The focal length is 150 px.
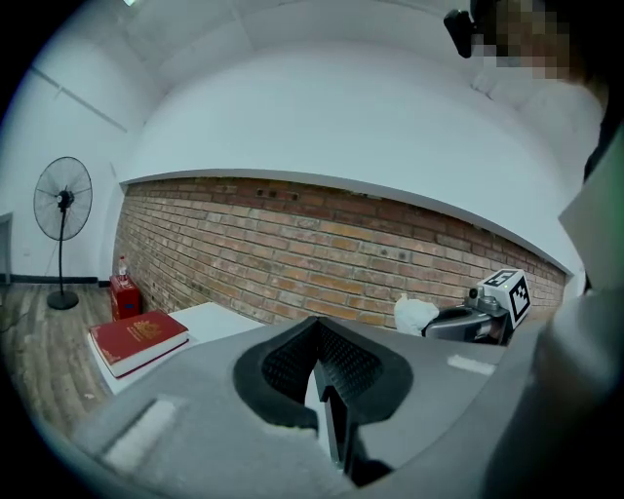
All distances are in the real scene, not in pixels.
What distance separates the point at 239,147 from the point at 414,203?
85.1 cm

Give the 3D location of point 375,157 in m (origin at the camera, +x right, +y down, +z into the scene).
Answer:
(0.243, -0.353, 0.498)

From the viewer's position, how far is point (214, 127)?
0.652m

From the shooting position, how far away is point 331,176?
52.5 cm

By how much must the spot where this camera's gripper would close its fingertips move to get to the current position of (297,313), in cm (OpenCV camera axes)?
(-7.9, 24.2, 51.2)

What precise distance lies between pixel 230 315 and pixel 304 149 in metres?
0.826

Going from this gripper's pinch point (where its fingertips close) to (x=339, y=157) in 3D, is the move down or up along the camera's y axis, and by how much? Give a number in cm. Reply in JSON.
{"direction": "up", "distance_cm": 40.6}

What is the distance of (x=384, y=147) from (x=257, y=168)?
0.535 meters

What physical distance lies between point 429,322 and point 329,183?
571 millimetres

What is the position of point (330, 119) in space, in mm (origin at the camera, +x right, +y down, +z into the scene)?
(73, -581, 539)

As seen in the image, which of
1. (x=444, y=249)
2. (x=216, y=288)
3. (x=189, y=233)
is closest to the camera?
(x=444, y=249)

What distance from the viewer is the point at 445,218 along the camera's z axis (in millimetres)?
569

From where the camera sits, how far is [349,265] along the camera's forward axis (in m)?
0.615

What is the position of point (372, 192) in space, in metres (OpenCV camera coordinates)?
(0.244, -0.228, 0.564)

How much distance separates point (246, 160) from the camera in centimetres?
58.0

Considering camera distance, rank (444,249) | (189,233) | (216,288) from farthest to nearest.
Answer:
1. (189,233)
2. (216,288)
3. (444,249)

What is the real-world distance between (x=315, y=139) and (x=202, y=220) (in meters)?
0.763

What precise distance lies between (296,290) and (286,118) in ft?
2.714

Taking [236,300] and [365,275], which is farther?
[236,300]

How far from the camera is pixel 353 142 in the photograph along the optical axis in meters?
0.515

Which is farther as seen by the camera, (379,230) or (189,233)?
(189,233)

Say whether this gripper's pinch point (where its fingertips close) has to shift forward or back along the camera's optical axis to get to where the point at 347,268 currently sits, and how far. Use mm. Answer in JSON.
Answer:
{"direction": "forward", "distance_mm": 505}

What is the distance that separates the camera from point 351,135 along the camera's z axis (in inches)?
20.41

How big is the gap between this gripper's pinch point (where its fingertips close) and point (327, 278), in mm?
521

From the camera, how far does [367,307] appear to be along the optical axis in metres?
0.586

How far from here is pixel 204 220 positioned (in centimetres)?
74.6

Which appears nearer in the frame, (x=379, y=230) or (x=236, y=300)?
(x=379, y=230)
